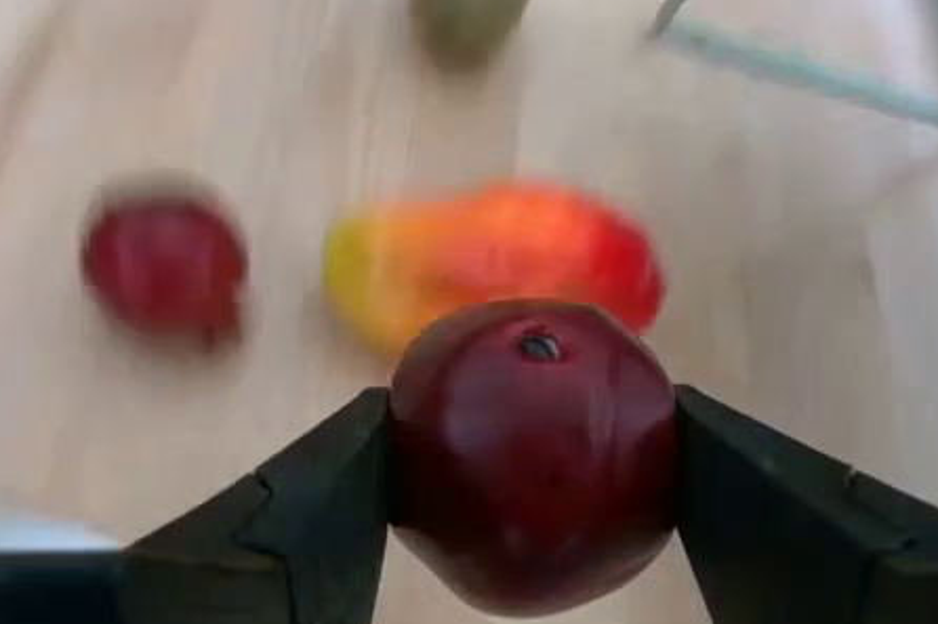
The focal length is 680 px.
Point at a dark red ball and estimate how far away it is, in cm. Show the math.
Location: (533, 450)
Opposite edges: (533, 301), (533, 616)
Apparent size = 616 − 301 = 315 px
Physical size ≈ 4.6 cm
Depth = focal length × physical size / apparent size = 680 × 4.6 / 315 = 9.9 cm
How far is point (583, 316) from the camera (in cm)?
10.5
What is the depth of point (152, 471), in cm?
20.9
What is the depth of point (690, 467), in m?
0.091
